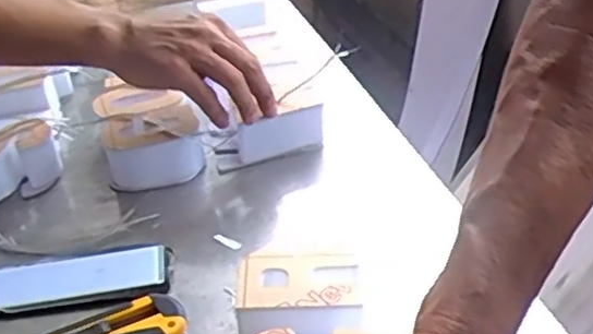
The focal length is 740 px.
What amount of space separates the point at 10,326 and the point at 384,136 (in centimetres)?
37.8

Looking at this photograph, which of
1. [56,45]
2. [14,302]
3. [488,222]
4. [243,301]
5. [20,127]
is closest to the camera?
[488,222]

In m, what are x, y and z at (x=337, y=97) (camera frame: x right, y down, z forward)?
(0.038, -0.065, 0.686)

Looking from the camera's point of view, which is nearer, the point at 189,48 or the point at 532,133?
the point at 532,133

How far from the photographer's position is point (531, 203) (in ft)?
1.09

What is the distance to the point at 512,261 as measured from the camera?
0.32 meters

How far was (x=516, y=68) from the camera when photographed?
369mm

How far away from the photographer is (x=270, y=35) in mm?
817

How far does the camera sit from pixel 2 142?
2.109ft

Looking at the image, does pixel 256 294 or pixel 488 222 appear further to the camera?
pixel 256 294

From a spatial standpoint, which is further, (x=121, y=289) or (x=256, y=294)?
(x=121, y=289)

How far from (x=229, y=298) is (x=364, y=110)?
0.828 feet

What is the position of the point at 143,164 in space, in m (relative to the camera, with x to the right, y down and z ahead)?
(-0.134, -0.002, 0.644)

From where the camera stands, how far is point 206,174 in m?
0.68

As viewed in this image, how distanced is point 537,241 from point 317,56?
1.870ft

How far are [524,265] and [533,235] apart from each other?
1.5cm

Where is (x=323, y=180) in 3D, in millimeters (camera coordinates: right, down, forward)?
(26, 13, 725)

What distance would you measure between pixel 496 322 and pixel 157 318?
259mm

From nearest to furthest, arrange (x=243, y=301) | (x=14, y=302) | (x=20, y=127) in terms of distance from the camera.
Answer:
1. (x=243, y=301)
2. (x=14, y=302)
3. (x=20, y=127)

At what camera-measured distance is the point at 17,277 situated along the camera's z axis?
0.55 metres

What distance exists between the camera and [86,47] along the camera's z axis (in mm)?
608

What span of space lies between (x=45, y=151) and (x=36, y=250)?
0.329ft

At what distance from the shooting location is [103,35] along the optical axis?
611 millimetres
